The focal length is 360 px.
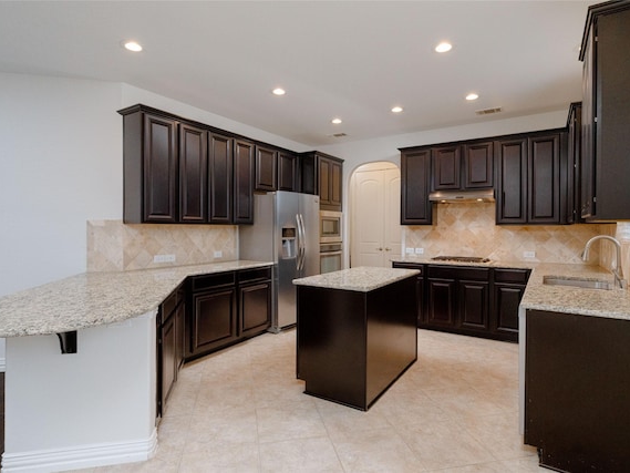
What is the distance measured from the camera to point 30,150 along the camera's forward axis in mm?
3268

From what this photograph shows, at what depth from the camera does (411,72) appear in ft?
10.6

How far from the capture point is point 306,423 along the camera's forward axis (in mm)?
2381

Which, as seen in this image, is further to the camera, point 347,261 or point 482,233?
point 347,261

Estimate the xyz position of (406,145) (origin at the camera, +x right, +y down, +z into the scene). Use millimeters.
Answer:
(1370, -1353, 5310)

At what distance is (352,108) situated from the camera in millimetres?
4171

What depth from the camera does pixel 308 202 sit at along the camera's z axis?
482 cm

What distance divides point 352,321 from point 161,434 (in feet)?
4.70

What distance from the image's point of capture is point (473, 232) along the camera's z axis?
4.84 metres

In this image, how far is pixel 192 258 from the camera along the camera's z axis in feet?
13.7

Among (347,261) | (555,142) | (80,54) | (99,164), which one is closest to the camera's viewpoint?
(80,54)

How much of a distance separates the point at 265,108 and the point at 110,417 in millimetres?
3384

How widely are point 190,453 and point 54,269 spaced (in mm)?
2338

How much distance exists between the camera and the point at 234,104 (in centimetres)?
409

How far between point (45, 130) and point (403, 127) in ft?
13.6

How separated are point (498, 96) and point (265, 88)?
2.47 meters

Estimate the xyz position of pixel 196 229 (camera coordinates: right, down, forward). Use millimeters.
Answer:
(-1409, -80, 4249)

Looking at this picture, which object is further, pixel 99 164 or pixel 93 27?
pixel 99 164

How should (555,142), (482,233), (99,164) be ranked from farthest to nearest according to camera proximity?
(482,233)
(555,142)
(99,164)

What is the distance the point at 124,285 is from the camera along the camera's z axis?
8.61 feet

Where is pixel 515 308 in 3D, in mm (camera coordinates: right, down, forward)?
(2260, 810, 4015)

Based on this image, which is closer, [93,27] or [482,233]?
[93,27]

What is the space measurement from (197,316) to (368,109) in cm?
297
